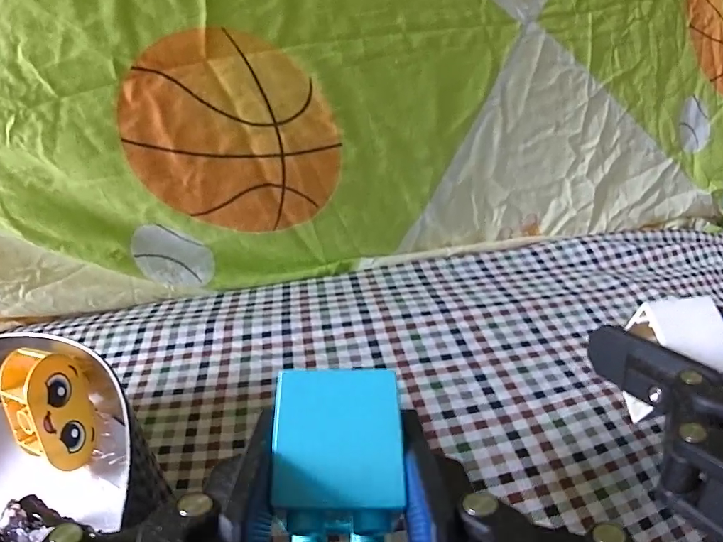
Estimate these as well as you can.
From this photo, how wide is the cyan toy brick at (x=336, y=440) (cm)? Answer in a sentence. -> The width of the cyan toy brick at (x=336, y=440) is 3.0 centimeters.
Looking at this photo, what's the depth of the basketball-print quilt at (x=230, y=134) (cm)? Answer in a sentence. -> The camera sees the basketball-print quilt at (x=230, y=134) at a depth of 27.5 centimeters.
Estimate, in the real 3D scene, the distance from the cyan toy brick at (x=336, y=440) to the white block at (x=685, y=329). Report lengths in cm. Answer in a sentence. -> The cyan toy brick at (x=336, y=440) and the white block at (x=685, y=329) are 11.8 centimeters apart.
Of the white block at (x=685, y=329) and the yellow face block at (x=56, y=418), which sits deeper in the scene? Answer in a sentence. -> Between the white block at (x=685, y=329) and the yellow face block at (x=56, y=418), the object deeper in the scene is the yellow face block.
